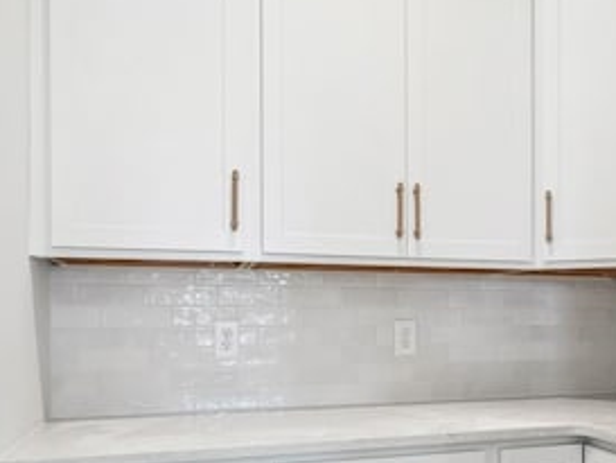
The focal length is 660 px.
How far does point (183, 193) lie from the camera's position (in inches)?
74.2

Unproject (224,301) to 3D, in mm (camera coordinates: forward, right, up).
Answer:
(2169, -254, -233)

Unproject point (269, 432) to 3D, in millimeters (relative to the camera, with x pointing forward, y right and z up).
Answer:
(1667, -94, -516)

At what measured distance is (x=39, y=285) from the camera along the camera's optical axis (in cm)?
198

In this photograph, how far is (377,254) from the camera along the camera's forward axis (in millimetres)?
1970

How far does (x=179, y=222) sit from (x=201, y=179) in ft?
0.43

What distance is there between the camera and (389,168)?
2.00m

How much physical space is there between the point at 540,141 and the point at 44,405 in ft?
5.57

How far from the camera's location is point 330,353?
219 centimetres

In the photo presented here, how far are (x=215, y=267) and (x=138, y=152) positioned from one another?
43 centimetres

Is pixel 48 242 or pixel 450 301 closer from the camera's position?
pixel 48 242

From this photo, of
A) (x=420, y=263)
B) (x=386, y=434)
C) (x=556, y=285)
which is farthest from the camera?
(x=556, y=285)

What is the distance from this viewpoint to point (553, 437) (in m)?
1.67

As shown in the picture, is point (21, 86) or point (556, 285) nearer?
point (21, 86)

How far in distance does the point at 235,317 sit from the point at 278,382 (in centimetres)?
25

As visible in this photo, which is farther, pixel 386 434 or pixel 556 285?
pixel 556 285

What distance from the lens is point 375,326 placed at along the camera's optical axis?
2239 mm

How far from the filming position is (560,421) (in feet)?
5.70

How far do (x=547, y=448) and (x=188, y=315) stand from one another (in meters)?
1.17

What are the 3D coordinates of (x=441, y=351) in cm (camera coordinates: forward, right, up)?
(227, 48, -43)

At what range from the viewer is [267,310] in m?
2.18

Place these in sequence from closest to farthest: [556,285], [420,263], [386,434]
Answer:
[386,434]
[420,263]
[556,285]

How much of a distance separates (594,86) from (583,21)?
21 centimetres
